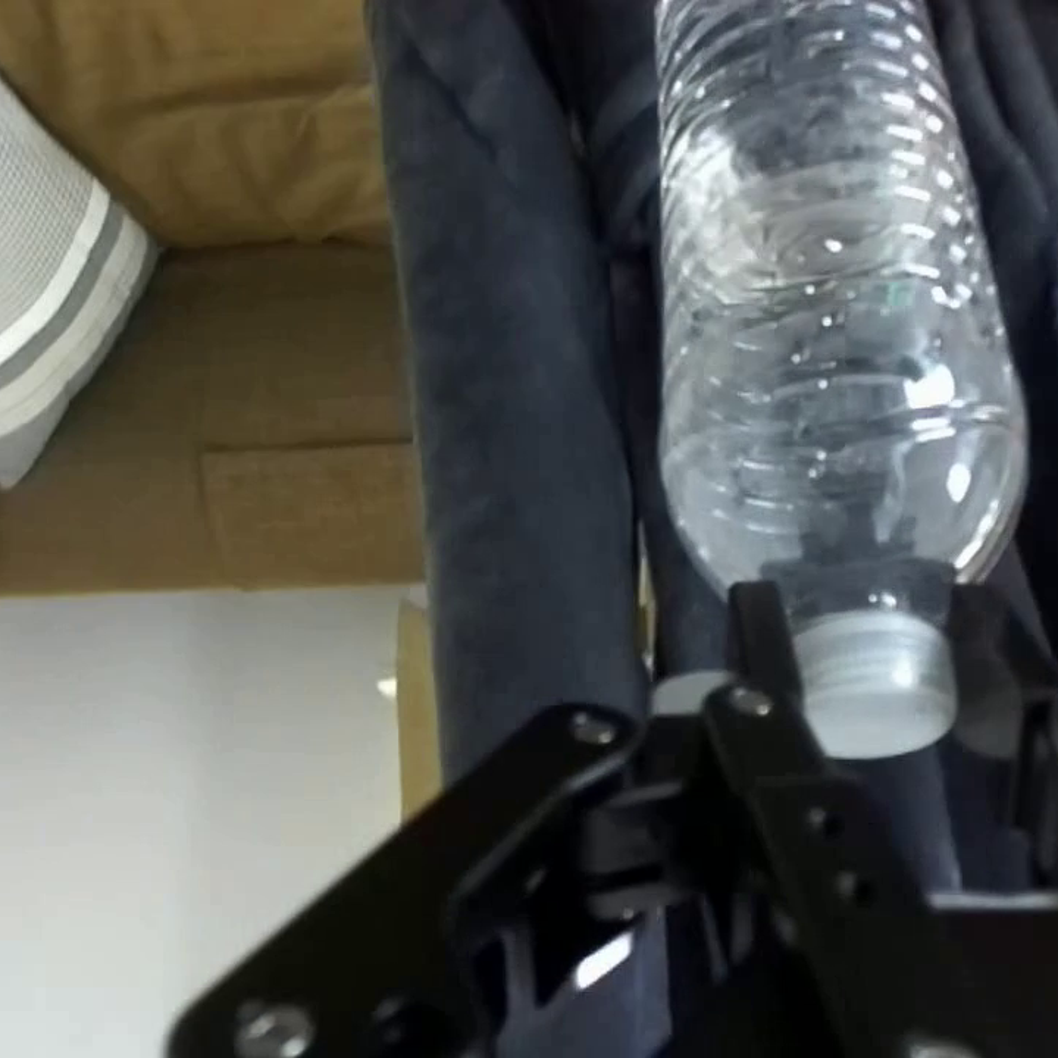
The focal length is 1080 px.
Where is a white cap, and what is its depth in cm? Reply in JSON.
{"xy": [875, 651], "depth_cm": 15.6}
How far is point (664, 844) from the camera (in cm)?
12.1
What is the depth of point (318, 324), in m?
1.145
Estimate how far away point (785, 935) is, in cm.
8.5
